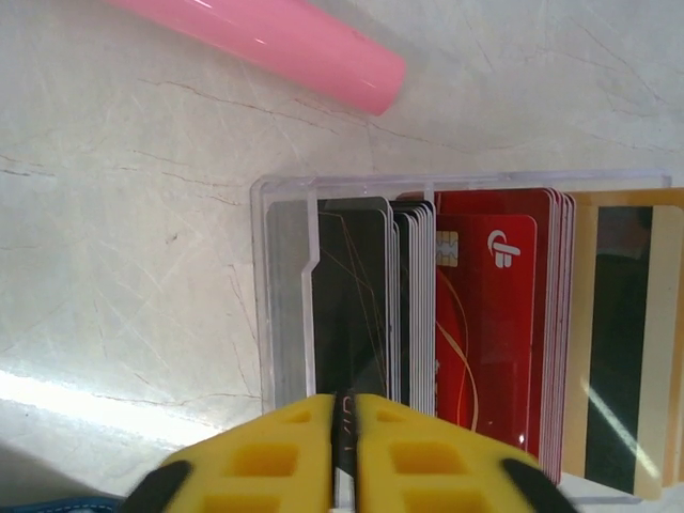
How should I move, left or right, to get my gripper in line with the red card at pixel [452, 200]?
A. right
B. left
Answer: A.
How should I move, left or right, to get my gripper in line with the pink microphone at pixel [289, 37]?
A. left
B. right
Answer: A.
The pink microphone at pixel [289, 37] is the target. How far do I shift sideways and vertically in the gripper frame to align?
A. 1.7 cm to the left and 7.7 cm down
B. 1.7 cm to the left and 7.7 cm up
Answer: B.
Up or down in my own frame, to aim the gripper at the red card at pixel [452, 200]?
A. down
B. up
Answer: B.
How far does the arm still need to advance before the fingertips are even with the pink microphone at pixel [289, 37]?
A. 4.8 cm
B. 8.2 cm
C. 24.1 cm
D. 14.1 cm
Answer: B.
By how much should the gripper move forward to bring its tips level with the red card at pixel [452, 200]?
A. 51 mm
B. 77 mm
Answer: A.
